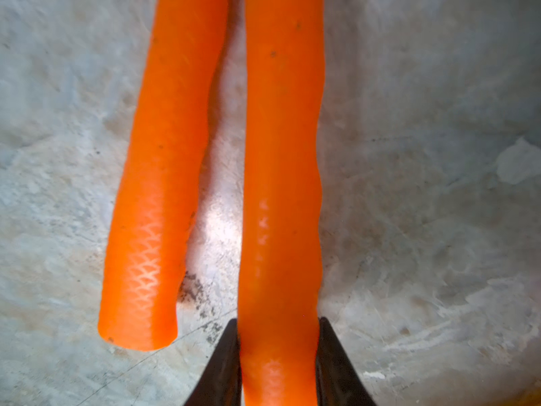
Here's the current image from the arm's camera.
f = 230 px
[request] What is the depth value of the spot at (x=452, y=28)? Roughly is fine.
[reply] 6 cm
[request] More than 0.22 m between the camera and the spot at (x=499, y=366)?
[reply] No
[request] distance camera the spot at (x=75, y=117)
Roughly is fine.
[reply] 8 cm
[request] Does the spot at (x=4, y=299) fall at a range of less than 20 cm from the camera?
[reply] Yes
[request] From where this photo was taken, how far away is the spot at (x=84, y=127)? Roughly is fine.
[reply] 8 cm
